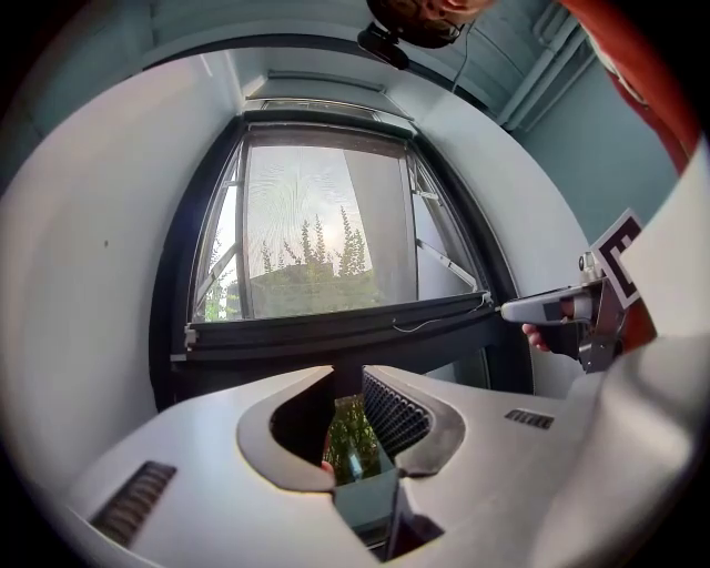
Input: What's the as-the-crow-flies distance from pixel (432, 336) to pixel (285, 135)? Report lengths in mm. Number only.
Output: 801
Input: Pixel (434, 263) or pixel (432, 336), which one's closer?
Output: pixel (432, 336)
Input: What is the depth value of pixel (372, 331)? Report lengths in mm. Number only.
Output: 267
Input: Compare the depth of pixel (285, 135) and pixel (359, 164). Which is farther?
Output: pixel (359, 164)
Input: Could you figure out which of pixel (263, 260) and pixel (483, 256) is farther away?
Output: pixel (263, 260)
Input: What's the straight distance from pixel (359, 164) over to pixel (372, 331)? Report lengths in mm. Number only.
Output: 681
